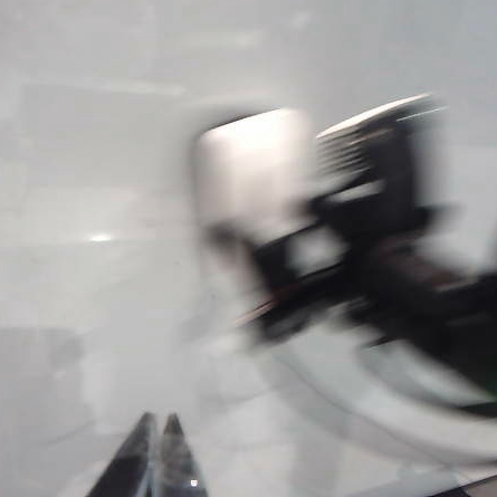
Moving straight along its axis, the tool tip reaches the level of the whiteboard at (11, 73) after 14.4 inches.
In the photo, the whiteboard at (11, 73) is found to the left of the gripper.
